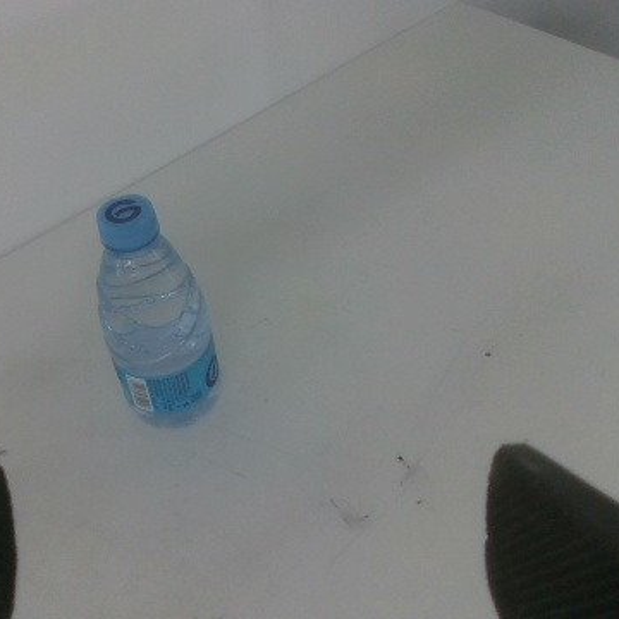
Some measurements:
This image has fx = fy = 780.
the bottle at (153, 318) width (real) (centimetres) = 6.1
